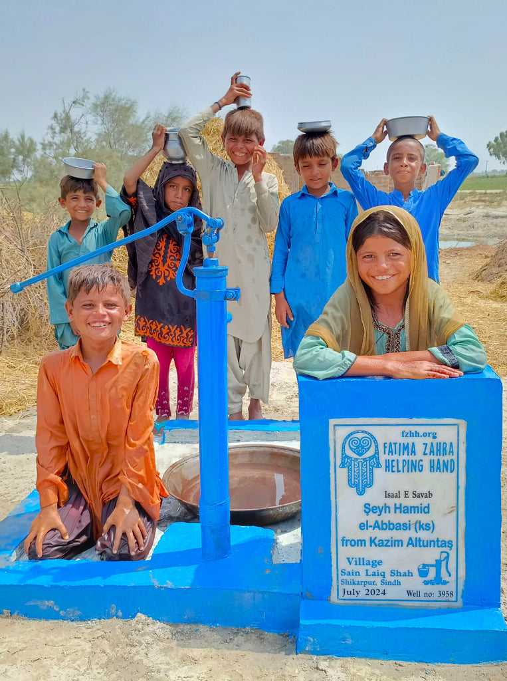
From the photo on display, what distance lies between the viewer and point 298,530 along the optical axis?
8.26 ft

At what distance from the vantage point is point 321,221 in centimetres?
348

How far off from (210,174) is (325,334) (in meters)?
1.92

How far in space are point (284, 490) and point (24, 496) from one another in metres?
1.42

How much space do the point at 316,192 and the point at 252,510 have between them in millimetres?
1935

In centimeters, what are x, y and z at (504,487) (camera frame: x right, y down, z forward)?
(135, 79, 327)

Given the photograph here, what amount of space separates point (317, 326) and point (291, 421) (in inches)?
67.5

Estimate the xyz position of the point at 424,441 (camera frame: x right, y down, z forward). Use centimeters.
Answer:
(53, 31, 187)

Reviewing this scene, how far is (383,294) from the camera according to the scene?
215 centimetres

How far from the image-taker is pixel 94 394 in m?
2.35

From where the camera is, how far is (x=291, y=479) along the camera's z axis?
9.91 ft

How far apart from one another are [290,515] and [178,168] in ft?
6.67

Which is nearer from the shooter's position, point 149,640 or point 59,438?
point 149,640

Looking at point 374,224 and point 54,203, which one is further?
point 54,203

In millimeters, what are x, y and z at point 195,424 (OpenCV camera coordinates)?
(-348, 501, 3615)

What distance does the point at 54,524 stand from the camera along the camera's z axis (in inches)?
91.0

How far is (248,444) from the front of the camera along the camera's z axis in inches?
125

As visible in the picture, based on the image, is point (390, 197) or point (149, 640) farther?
point (390, 197)

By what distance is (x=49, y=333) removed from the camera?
6.84 meters

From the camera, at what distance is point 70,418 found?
93.9 inches

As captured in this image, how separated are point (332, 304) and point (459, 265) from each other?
13.0 m

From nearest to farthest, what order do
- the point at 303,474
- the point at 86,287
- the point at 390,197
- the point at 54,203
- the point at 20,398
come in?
1. the point at 303,474
2. the point at 86,287
3. the point at 390,197
4. the point at 20,398
5. the point at 54,203

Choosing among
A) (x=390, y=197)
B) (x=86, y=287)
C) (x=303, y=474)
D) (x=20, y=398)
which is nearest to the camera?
(x=303, y=474)
